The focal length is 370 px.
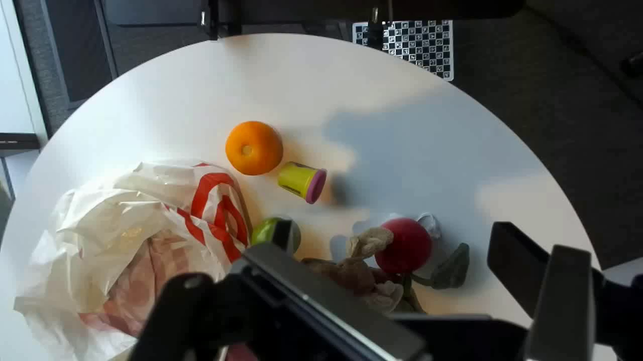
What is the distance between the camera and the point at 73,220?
479mm

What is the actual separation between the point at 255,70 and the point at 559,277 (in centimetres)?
49.5

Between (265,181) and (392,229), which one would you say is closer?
(392,229)

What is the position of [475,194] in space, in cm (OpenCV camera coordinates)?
(20.9, 1.7, 50.3)

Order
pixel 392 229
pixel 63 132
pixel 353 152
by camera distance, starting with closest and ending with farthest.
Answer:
pixel 392 229 → pixel 353 152 → pixel 63 132

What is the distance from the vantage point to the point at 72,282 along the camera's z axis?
52.1 centimetres

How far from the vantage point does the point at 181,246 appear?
1.848 feet

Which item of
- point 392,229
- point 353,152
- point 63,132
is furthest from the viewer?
point 63,132

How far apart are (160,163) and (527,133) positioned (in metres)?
1.081

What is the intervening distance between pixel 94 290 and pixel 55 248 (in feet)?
0.264

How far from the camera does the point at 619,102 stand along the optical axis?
1.110m

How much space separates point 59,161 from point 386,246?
0.545 metres

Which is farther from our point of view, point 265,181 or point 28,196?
point 28,196

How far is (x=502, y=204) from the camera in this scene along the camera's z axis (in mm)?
498

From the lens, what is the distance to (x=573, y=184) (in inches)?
45.25

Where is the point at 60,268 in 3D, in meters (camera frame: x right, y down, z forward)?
(-0.369, 0.121, 0.519)

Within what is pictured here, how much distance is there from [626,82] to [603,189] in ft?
1.071

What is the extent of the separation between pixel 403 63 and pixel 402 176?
0.507 feet

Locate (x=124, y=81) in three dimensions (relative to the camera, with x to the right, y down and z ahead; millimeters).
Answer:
(-305, -155, 568)

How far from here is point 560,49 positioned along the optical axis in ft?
3.663

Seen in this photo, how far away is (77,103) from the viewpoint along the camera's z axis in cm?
141.3

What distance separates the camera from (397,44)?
3.714 ft
